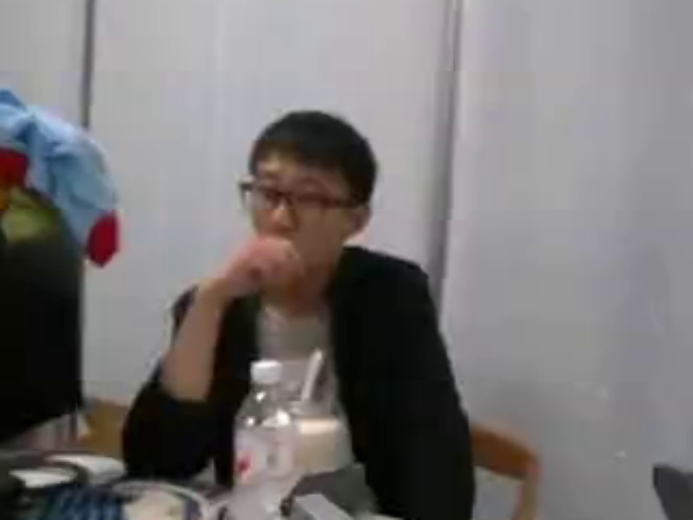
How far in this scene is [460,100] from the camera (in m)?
1.96

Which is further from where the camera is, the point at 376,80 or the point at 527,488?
the point at 376,80

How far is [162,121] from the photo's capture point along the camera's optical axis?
7.915 feet

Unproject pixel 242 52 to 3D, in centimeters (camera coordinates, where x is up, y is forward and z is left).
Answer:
(62.4, 228.5, 30.0)

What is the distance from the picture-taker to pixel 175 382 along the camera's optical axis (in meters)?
0.94

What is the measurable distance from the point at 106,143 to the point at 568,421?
1.73 meters

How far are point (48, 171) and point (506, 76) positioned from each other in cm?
133.2

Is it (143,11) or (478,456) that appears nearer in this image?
(478,456)

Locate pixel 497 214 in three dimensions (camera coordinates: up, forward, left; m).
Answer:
(0.122, 1.892, -0.408)

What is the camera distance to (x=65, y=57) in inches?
101.88

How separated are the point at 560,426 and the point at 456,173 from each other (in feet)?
2.41

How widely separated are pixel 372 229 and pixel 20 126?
1277 millimetres

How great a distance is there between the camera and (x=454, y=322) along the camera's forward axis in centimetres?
192.9

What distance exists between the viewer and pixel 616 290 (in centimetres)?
173.5

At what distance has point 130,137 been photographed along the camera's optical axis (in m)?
2.47

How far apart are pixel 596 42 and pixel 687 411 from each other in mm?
974

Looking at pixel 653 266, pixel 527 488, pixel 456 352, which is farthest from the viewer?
pixel 456 352

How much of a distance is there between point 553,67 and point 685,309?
0.72 m

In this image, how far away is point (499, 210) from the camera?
1889mm

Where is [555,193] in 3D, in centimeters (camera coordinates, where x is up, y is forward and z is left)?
(17.6, 182.2, -54.9)

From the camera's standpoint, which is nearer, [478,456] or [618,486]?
[478,456]

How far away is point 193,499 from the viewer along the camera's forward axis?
864mm

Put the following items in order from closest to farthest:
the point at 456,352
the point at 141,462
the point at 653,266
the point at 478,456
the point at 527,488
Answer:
the point at 141,462 < the point at 527,488 < the point at 478,456 < the point at 653,266 < the point at 456,352
